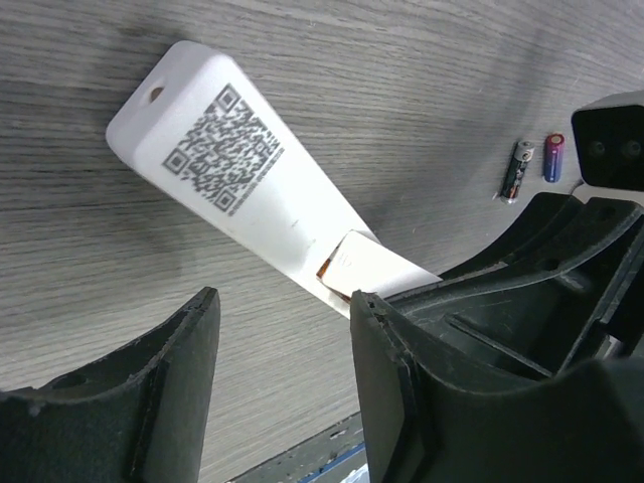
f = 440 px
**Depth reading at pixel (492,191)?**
28.5 centimeters

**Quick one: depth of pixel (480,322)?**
18.1 centimeters

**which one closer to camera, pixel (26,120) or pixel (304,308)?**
pixel (26,120)

